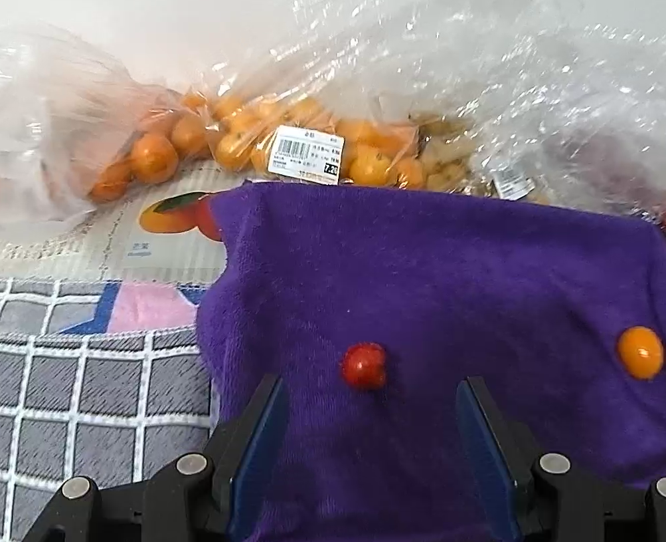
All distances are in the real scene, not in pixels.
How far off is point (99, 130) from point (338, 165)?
0.542 ft

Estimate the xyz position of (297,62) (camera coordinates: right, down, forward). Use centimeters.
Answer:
(-2.8, -14.9, 26.5)

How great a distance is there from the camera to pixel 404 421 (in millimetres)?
194

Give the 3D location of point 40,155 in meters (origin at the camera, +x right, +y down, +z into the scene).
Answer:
(-0.156, -0.061, 0.169)

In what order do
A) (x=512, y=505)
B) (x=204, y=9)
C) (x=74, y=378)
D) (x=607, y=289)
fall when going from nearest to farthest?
(x=512, y=505)
(x=74, y=378)
(x=607, y=289)
(x=204, y=9)

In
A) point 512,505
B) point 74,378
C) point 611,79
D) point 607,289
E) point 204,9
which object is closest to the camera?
point 512,505

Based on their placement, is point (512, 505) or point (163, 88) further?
point (163, 88)

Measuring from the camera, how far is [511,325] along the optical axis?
23.6cm

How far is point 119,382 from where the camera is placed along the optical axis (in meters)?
0.196

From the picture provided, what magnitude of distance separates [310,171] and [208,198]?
0.078 metres

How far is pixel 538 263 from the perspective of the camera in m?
0.271

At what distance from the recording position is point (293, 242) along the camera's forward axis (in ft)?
0.790

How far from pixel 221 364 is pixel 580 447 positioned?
0.198m

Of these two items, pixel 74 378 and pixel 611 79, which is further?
pixel 611 79

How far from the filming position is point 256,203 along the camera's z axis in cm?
23.7

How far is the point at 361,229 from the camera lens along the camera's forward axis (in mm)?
255

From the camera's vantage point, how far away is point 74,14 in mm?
263

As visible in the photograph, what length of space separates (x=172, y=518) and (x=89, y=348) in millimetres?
183

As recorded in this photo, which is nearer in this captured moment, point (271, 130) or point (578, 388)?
point (578, 388)

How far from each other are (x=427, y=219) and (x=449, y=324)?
72mm

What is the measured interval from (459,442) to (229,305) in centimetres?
13.4

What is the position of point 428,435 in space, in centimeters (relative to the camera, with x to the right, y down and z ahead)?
(4.7, 8.3, 19.0)

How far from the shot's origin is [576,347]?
0.228 m
